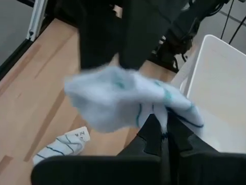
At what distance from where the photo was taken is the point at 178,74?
40.1cm

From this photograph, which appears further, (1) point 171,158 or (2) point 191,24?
(2) point 191,24

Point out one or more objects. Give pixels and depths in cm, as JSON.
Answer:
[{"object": "blue-white striped sock", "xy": [123, 100], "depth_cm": 11.2}]

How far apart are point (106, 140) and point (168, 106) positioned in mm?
329

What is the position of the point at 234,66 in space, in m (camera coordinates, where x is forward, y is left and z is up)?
(0.349, -0.252, 0.059)

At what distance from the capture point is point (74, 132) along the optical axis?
0.39 m

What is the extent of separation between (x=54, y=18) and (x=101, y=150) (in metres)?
0.41

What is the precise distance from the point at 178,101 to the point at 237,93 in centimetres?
39.5

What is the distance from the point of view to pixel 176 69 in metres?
0.54

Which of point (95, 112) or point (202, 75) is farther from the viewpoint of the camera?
point (202, 75)

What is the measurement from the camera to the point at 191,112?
3.85 inches

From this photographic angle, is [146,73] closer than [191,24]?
No

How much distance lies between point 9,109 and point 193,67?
39.3cm

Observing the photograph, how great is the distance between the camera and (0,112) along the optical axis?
0.38 metres

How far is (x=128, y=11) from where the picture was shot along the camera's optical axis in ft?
0.27

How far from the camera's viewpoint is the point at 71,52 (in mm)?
487

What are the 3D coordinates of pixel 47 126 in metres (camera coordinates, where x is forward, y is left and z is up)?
(0.390, 0.167, -0.076)

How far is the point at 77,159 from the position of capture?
1.43 inches
